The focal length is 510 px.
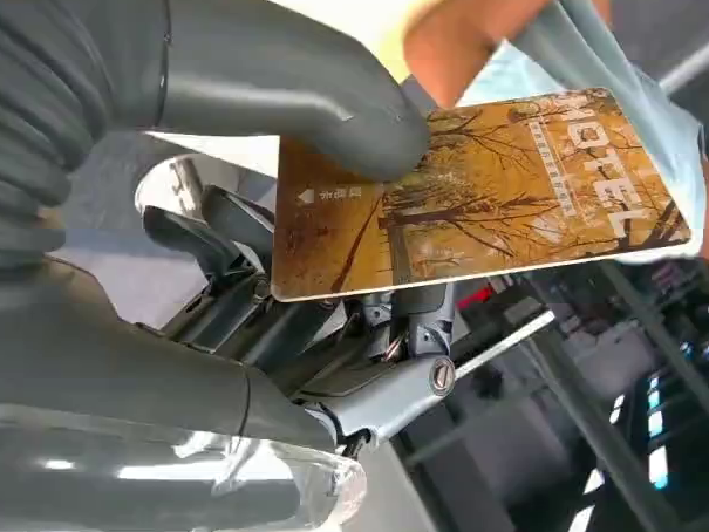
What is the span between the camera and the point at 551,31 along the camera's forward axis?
0.542m

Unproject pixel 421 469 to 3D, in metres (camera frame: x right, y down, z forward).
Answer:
(0.502, 1.516, 3.726)

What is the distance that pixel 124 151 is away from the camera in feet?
5.047

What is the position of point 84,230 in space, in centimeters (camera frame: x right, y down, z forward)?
(-88.2, -11.7, 176.8)

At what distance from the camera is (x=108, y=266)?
1.998 m

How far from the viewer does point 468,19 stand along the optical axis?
53.1 centimetres

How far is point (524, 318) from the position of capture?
3.212 feet

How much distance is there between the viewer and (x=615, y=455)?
277.3cm

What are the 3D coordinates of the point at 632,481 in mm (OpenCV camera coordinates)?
(1575, 1225, 2702)

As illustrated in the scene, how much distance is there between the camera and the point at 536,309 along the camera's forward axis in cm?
98.8

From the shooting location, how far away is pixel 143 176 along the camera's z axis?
1643 millimetres

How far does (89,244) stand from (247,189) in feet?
1.851

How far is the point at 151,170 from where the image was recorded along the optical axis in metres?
1.630
